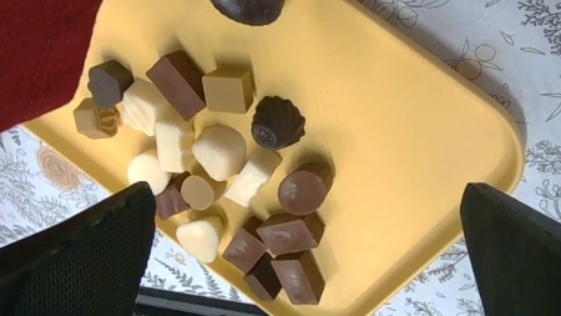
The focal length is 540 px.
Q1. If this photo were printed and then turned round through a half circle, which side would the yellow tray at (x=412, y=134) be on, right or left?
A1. Left.

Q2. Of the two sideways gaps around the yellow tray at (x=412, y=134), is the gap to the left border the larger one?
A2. Yes.

